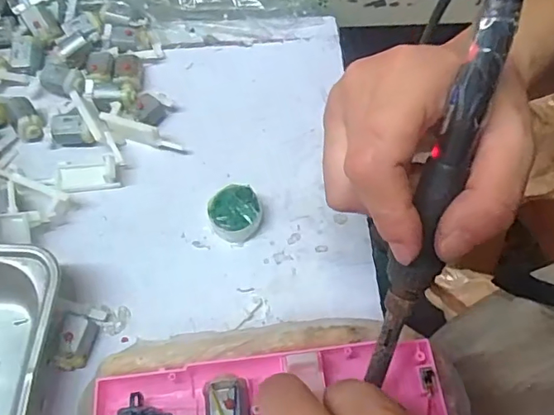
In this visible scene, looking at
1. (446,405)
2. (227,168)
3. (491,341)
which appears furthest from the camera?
(491,341)

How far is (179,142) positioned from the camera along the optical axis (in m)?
0.36

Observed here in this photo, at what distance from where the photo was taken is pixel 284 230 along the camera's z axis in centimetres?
32.9

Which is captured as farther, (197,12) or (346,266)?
(197,12)

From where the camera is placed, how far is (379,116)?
18.6 cm

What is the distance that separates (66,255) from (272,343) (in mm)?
147

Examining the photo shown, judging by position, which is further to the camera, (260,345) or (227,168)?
(227,168)

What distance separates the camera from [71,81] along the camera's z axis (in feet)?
1.19

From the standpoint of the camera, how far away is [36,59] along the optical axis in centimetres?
36.8

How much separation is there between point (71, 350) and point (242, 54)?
246mm

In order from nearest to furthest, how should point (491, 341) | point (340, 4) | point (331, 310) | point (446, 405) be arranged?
point (446, 405)
point (331, 310)
point (491, 341)
point (340, 4)

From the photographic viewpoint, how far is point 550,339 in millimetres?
372

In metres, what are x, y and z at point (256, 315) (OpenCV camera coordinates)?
(-0.012, 0.063, 0.301)

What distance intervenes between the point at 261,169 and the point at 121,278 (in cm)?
11.5

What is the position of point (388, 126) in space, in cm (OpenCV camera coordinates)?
(4.0, -2.9, 18.3)

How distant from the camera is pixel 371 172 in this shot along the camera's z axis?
0.18 meters

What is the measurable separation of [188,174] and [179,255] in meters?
0.06

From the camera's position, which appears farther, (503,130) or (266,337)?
(266,337)

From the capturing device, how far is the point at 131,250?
32.1 centimetres

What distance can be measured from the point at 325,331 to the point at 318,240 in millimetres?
80

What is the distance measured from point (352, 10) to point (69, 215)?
0.936ft

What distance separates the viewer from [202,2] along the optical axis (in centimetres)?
40.8

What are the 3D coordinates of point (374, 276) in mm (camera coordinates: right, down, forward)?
(59, 42, 314)
